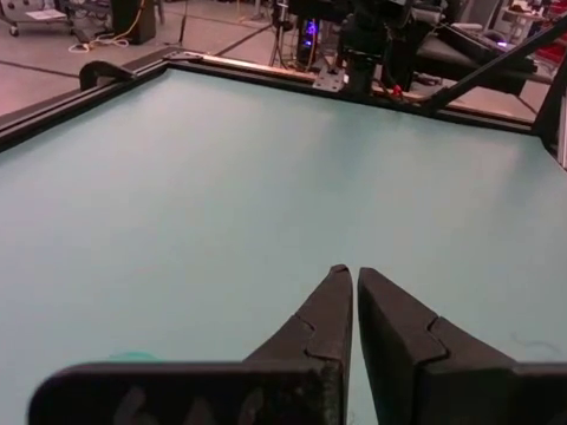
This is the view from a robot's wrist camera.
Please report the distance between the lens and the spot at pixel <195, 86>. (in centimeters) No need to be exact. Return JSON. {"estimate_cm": 68}
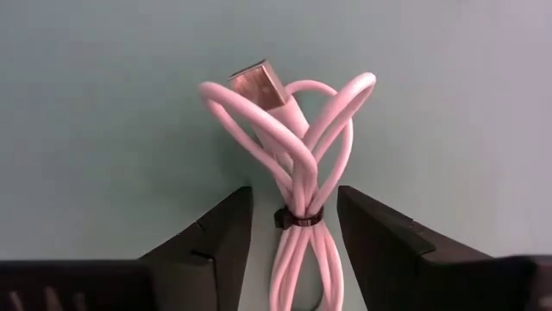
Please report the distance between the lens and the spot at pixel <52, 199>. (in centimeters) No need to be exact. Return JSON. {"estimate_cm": 10}
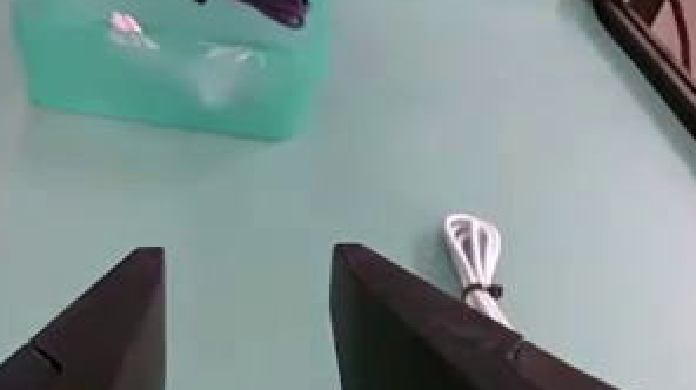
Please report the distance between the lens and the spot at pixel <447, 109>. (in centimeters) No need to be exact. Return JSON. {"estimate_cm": 52}
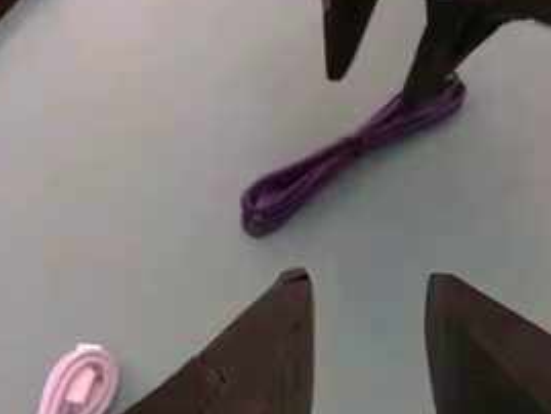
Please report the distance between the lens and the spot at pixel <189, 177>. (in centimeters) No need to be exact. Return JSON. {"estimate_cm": 39}
